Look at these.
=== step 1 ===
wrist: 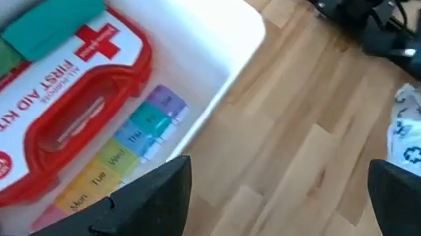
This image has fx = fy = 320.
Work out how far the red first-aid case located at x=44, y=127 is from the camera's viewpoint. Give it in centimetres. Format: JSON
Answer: {"result_cm": 36.3}
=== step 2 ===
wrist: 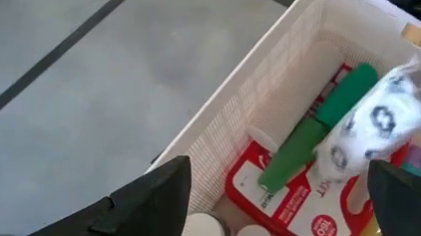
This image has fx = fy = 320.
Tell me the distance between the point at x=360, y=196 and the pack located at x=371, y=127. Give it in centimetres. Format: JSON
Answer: {"result_cm": 15.1}
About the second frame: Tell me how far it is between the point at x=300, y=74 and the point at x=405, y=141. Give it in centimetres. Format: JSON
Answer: {"result_cm": 16.8}
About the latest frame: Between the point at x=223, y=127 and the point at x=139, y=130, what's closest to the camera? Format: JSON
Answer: {"result": "point at x=223, y=127"}
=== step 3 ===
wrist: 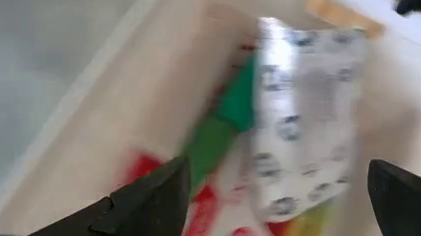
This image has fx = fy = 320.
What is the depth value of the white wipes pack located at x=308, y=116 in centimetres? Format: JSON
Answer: {"result_cm": 28.7}
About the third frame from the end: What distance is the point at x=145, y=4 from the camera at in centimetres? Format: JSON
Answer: {"result_cm": 37.3}
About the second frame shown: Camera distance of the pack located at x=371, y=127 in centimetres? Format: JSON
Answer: {"result_cm": 26.6}
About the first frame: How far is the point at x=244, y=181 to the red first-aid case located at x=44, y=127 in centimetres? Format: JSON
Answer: {"result_cm": 25.0}
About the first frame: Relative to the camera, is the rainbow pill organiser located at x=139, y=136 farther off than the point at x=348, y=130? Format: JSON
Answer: {"result": false}
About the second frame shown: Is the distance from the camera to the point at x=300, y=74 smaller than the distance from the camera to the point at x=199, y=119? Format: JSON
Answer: {"result": false}
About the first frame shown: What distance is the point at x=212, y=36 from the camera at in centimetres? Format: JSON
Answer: {"result_cm": 34.6}
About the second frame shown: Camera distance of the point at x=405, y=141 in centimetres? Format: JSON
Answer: {"result_cm": 25.7}
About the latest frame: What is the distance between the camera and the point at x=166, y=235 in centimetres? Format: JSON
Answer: {"result_cm": 8.7}
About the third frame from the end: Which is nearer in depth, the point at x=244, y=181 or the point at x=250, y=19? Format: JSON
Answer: {"result": "point at x=250, y=19"}
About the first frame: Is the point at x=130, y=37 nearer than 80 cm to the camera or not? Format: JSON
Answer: {"result": true}
